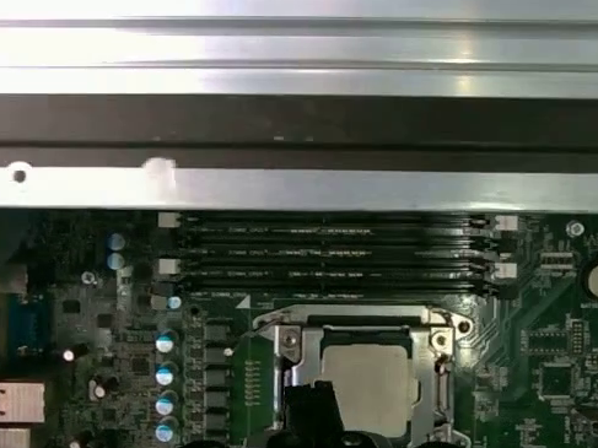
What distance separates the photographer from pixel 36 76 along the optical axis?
0.249 m

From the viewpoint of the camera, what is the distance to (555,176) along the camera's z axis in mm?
79

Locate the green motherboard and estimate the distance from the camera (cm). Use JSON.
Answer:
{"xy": [555, 381], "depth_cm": 23.5}

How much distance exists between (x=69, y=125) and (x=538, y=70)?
0.251m

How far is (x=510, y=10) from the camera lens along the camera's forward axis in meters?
0.251

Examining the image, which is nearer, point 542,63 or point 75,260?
point 75,260

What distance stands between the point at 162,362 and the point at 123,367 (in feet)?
0.062

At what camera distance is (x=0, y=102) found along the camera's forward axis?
76 mm

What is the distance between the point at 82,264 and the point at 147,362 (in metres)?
0.055

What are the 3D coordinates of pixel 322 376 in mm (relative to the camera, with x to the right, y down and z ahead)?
(10, 69, 222)

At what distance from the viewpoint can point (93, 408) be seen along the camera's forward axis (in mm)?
227

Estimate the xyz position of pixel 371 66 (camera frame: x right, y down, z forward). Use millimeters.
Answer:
(38, -82, 253)

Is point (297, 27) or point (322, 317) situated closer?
point (322, 317)

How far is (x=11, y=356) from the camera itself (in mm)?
215

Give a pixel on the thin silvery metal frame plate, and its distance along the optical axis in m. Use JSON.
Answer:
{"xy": [437, 371], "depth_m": 0.226}

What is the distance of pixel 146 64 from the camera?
0.250 metres

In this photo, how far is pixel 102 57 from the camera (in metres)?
0.249

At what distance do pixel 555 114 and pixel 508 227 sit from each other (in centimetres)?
14.6

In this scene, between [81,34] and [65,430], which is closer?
[65,430]
